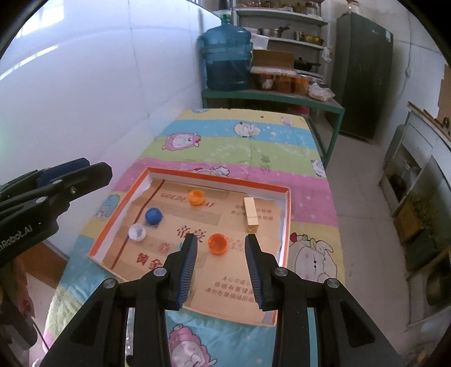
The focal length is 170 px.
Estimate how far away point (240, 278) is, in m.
0.224
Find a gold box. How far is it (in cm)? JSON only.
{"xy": [251, 214], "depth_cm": 27.5}
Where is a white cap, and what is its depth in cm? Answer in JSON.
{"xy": [137, 232], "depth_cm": 26.8}
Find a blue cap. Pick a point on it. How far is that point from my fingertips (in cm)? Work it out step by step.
Where the fingertips would meet: pixel (223, 241), depth ≈ 12.9 cm
Blue cap: pixel (154, 216), depth ≈ 28.1 cm
Ahead = object depth - fingertip depth = 28.1 - 12.9 = 15.2 cm
Right of the fingertips ≈ -11.8 cm
Down from the fingertips ≈ 0.3 cm
Total distance = √(ahead² + right² + down²) = √(15.2² + (-11.8)² + 0.3²) = 19.2 cm
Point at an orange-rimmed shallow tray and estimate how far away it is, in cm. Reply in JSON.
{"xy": [220, 178], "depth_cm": 32.4}
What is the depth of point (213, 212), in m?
0.303
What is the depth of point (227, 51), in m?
0.687
